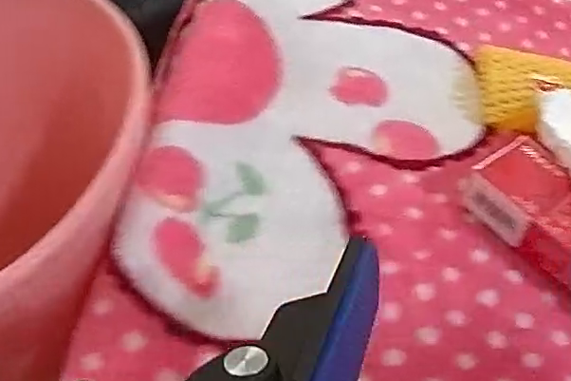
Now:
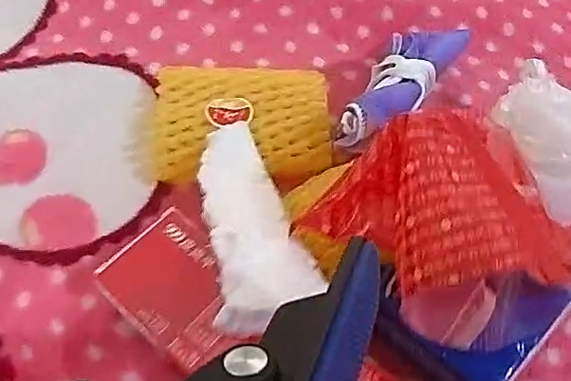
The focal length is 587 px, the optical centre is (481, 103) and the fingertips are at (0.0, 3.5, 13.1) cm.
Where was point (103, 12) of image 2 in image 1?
out of view
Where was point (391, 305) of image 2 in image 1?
out of view
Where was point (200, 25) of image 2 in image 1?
[497, 22]
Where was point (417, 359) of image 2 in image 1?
out of view
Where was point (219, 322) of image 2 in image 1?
out of view
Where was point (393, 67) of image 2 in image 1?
out of view
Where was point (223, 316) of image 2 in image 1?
out of view
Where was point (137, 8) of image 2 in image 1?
out of view
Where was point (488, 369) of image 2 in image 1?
out of view
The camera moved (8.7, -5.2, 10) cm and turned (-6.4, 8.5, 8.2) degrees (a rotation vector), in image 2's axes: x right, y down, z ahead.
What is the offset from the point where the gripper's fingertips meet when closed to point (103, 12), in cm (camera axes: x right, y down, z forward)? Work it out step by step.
Match in image 1: out of view, so can't triangulate
Depth by eye: about 25.9 cm
Right of the camera: about -19.9 cm
Down from the camera: about -4.8 cm
From the fingertips = (right, down, depth) - fingertips = (-19.9, -4.8, 25.9) - (0.0, 3.5, 13.1) = (-19.9, -8.3, 12.8) cm
If I closed now, would that point be between the fingertips? no
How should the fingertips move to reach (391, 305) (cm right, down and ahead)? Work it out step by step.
Match in image 1: out of view, so can't triangulate
Depth by eye: about 18.3 cm
Right of the camera: about -3.0 cm
Down from the camera: about 6.6 cm
From the fingertips = (right, down, depth) - fingertips = (-3.0, 6.6, 18.3) - (0.0, 3.5, 13.1) = (-3.0, 3.1, 5.2) cm
If I closed now, would that point be between the fingertips? no
